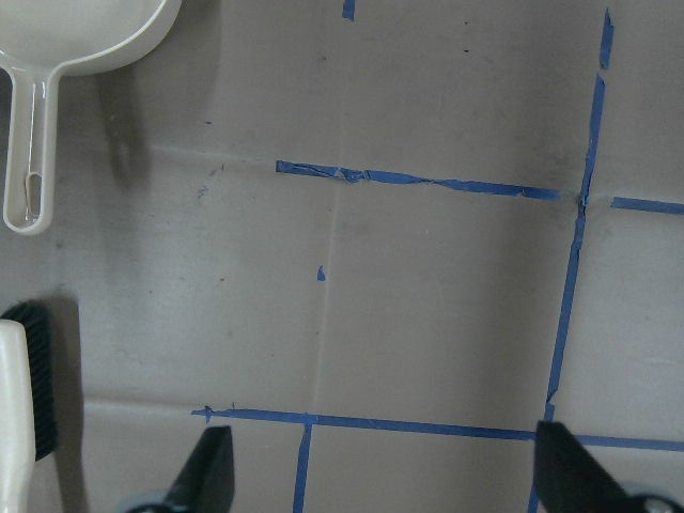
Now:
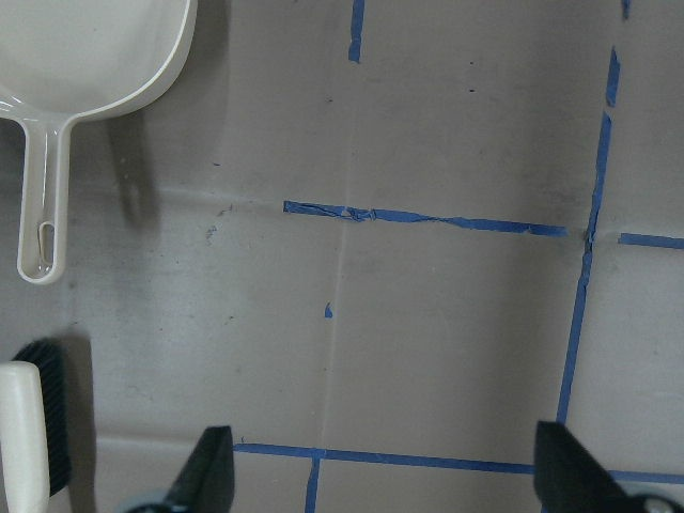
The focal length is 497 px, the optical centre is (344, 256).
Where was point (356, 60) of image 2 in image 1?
[350, 17]
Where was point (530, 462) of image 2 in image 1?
[522, 427]
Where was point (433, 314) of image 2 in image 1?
[426, 278]
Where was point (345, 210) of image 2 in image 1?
[338, 170]
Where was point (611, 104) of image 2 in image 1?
[605, 66]
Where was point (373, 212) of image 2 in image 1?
[367, 173]
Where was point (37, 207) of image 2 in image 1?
[24, 158]
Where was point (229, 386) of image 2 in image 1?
[219, 350]
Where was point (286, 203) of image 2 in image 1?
[279, 163]
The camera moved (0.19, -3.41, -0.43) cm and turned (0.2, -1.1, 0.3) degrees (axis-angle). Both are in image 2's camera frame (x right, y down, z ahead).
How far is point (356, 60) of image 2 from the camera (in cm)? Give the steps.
In image 1: (350, 17)
Lens distortion: small
Without the rotation = (350, 17) rotated by (-0.2, 1.1, -0.3) degrees = (358, 19)
Shift in y = 19 - 60 = -41 px
Pixels from centre = 19 - 256 = -237 px
Depth = (focal length · move down - pixels from centre · move ahead) / shift = (497 · (-3.41) - (-237) · (-0.43)) / (-41) = (-1694.77 - 101.91) / (-41) = -1796.68 / (-41) = 43.8 cm
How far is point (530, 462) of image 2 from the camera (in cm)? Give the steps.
In image 1: (522, 427)
Lens distortion: small
Without the rotation = (522, 427) rotated by (-0.2, 1.1, -0.3) degrees = (534, 429)
Shift in y = 429 - 462 = -33 px
Pixels from centre = 429 - 256 = 173 px
Depth = (focal length · move down - pixels from centre · move ahead) / shift = (497 · (-3.41) - 173 · (-0.43)) / (-33) = (-1694.77 - (-74.39)) / (-33) = -1620.38 / (-33) = 49.1 cm
